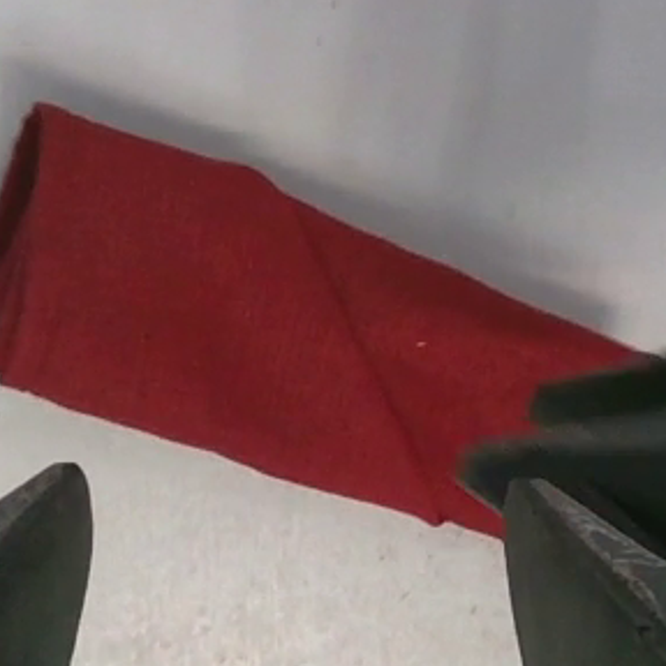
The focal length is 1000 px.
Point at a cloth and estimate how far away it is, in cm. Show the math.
Location: (213, 320)
Opposite edges: (250, 465), (332, 220)
Span in pixels = sqrt((332 - 250)**2 + (465 - 220)**2) = 258 px
Real span ~ 8.8 cm
Depth = focal length * real span / span in pixels = 1000 * 8.8 / 258 = 34.1 cm
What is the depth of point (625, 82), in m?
0.412
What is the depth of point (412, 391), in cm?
35.9
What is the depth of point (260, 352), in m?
0.328
